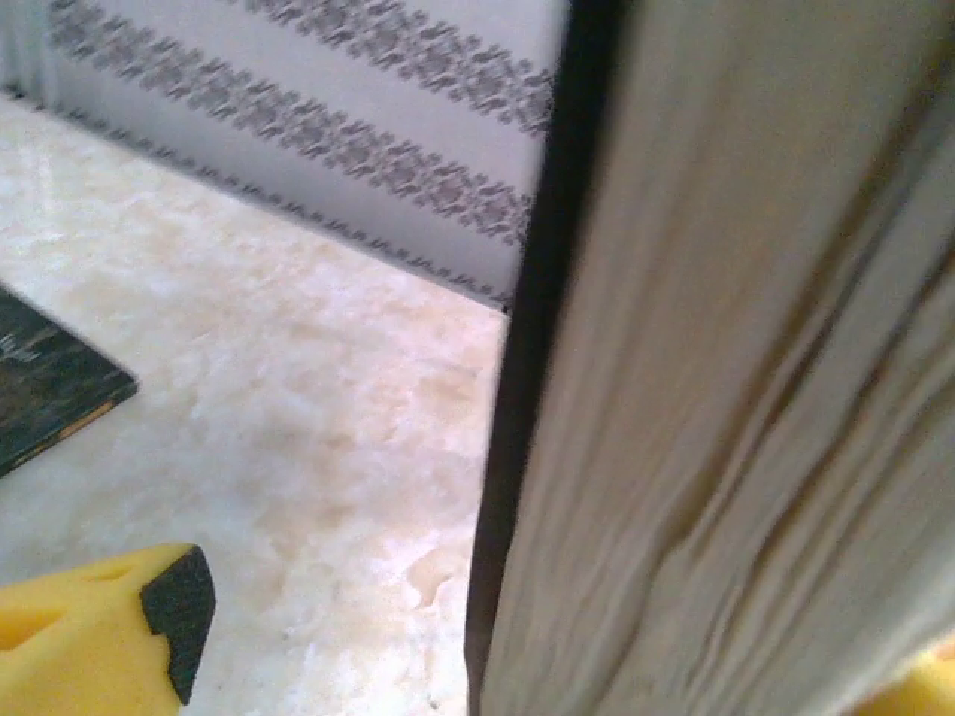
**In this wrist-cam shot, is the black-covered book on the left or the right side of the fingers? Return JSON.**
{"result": "left"}

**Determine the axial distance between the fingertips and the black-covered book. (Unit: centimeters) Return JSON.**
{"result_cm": 28.1}

